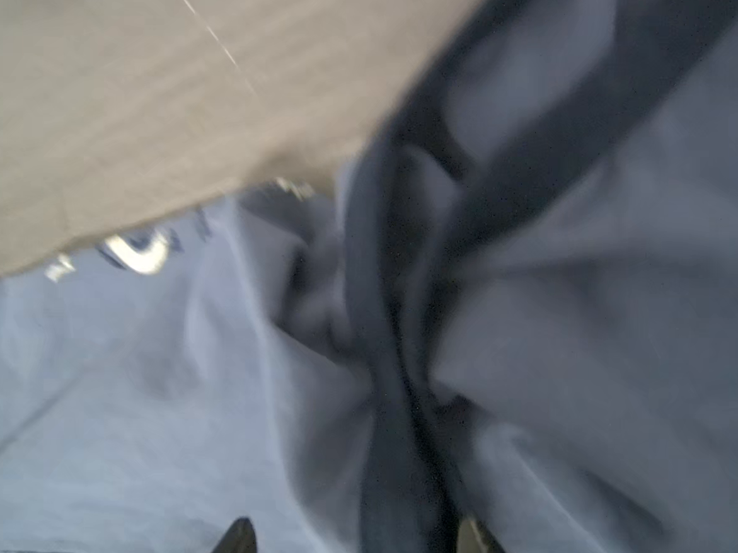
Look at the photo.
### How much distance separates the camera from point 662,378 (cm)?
10.3 centimeters.

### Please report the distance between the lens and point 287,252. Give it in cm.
14.1 centimeters.

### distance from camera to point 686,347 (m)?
0.102 meters.

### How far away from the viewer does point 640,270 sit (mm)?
108 millimeters.

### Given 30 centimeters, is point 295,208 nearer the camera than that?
Yes.

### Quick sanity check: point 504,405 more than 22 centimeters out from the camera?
No.

